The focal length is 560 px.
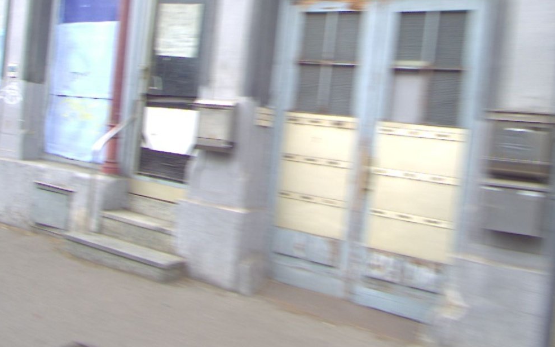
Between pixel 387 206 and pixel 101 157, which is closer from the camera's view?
pixel 387 206

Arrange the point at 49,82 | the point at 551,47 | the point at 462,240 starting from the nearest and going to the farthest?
the point at 551,47 → the point at 462,240 → the point at 49,82

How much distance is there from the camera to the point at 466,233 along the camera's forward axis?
3.85m

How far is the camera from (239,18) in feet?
15.6

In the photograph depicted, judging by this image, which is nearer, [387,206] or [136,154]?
[387,206]

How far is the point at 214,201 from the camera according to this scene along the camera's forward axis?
484cm

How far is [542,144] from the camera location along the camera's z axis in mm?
3311

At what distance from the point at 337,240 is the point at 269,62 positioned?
1.55 m

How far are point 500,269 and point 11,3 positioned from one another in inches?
238

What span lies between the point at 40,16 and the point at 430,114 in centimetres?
465

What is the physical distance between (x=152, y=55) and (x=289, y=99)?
172cm

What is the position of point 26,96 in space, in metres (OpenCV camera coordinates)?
(-2.83, -0.84, 6.45)

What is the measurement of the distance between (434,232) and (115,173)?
3259 millimetres

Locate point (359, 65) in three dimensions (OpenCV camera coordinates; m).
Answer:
(0.66, -0.83, 4.41)

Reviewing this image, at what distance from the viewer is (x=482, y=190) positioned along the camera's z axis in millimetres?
3592

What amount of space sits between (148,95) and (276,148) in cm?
166

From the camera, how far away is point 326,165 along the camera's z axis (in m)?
4.58

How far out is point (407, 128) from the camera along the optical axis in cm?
421

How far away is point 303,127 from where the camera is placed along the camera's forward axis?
4.72 m

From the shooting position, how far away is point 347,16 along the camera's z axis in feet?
14.7

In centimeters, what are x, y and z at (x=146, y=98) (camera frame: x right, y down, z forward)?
(-133, -74, 575)

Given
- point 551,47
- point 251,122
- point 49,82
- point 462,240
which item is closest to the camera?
point 551,47
